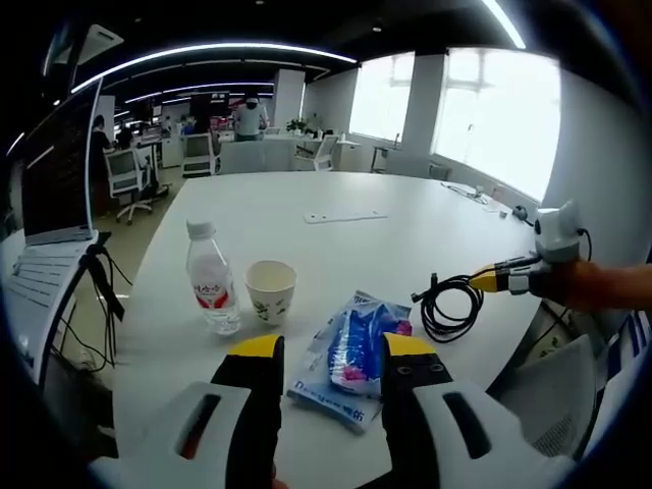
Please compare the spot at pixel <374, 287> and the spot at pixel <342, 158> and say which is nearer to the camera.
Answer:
spot at pixel <374, 287>
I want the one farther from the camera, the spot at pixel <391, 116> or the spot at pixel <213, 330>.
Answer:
spot at pixel <391, 116>
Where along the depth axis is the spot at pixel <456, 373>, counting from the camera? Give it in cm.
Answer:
24
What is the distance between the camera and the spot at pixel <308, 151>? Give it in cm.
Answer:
400
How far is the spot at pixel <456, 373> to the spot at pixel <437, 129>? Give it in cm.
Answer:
313
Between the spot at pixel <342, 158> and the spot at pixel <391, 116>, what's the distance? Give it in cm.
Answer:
123
